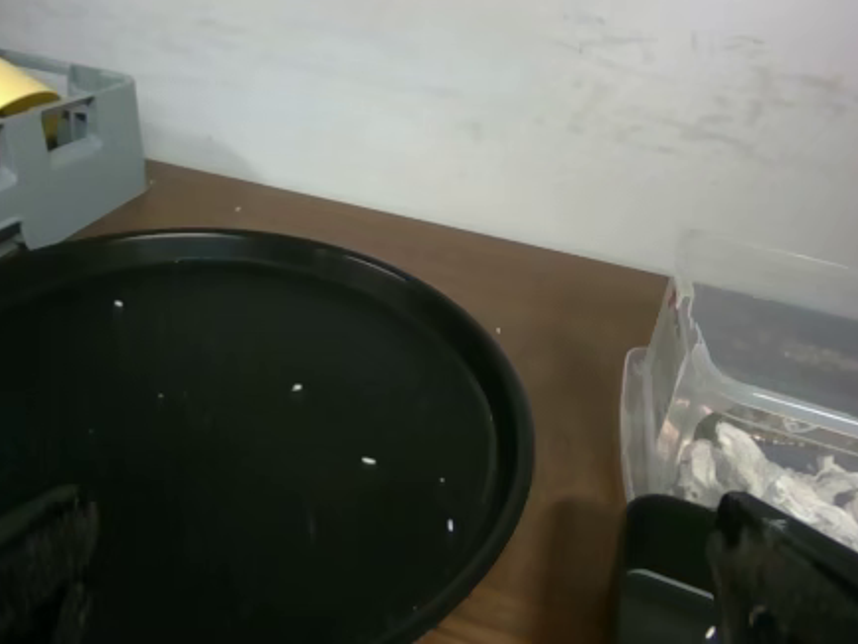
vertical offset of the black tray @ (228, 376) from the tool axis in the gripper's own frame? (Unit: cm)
Move the gripper 14cm down.
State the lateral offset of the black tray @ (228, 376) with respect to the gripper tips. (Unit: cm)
Estimate: 10cm left.
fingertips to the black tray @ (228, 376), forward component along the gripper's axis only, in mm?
About 254mm, forward only.
